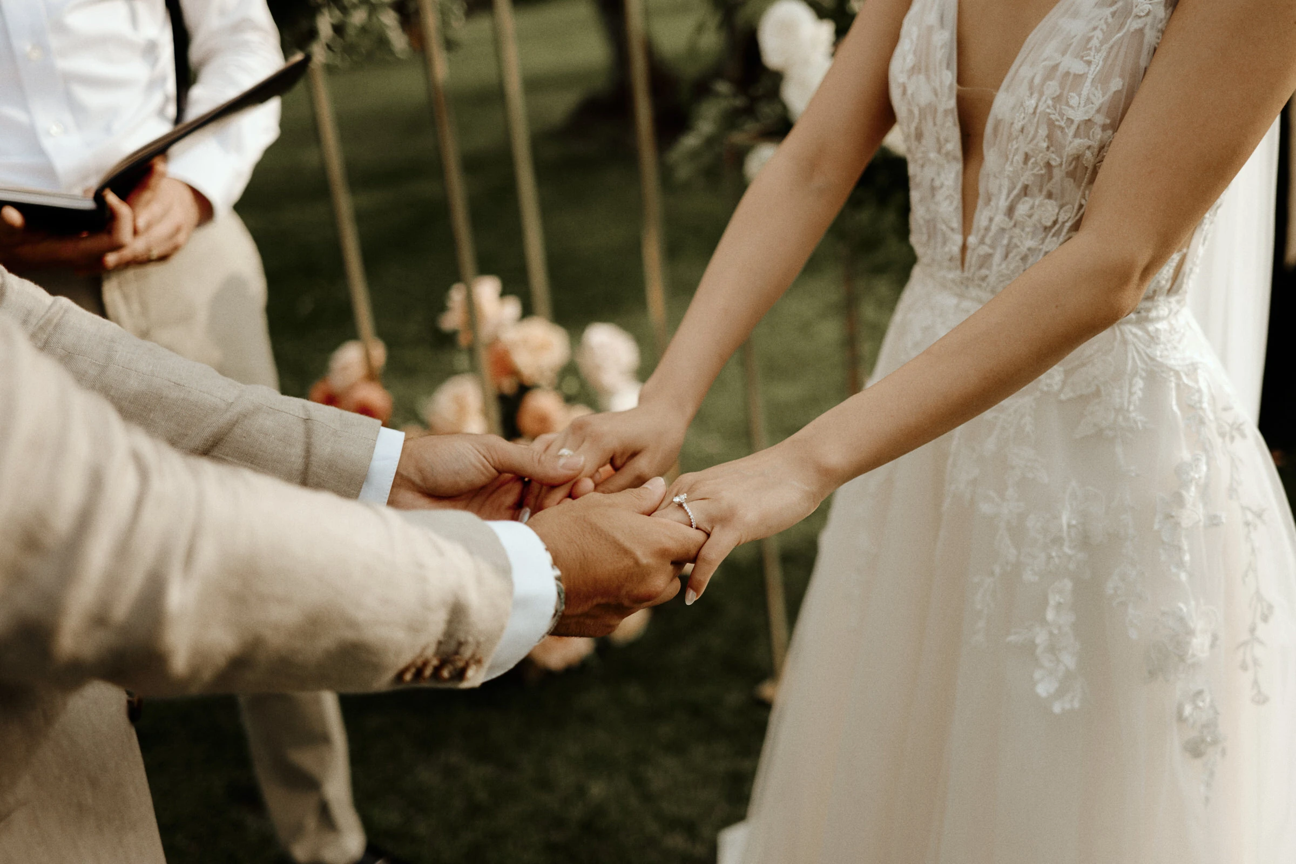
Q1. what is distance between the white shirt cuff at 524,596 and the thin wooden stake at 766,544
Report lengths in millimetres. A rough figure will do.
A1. approximately 763 millimeters

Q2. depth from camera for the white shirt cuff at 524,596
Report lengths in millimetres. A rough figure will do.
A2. approximately 853 millimeters

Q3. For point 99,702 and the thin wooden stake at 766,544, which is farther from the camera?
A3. the thin wooden stake at 766,544

